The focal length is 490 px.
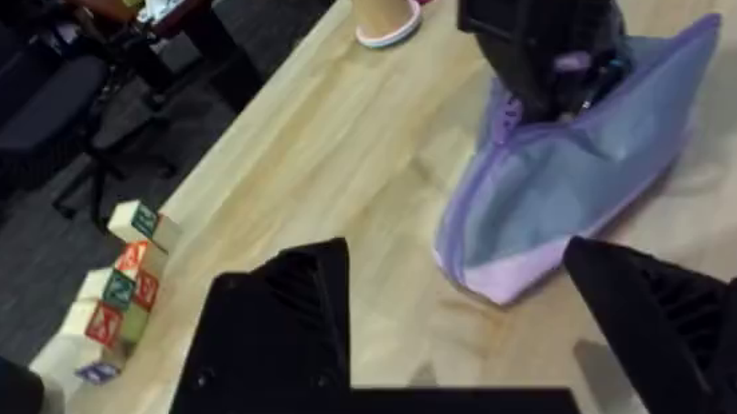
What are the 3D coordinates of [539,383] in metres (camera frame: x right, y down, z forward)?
(0.101, 0.105, 0.292)

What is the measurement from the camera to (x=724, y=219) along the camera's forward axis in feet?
1.020

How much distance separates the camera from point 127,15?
1.363 metres

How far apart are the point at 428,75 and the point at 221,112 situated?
203.9 centimetres

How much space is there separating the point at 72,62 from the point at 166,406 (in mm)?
2286

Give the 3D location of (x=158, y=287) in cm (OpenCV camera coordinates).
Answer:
(-20.8, 8.0, 47.3)

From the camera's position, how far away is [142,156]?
7.611ft

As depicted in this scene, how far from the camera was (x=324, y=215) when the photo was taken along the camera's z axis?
1.466 ft

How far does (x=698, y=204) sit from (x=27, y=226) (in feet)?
9.876

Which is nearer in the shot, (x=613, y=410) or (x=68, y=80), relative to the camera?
(x=613, y=410)

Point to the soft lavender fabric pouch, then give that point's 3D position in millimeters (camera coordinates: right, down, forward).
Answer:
(565, 183), at (114, -13, 288)

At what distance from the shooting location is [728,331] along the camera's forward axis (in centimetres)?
12.5

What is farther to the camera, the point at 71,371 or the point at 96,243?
the point at 96,243

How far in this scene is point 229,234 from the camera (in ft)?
1.578

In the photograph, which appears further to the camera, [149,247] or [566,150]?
[149,247]

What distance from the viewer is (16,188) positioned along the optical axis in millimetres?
2857

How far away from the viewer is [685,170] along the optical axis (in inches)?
13.41

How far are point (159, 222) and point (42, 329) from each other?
75.69 inches
